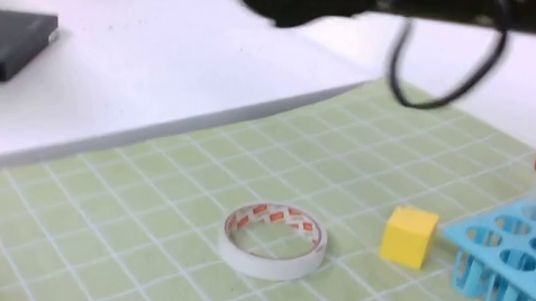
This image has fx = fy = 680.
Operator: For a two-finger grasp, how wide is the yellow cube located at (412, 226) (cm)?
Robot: 3.6 cm.
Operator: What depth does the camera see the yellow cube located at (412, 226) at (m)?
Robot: 0.575 m.
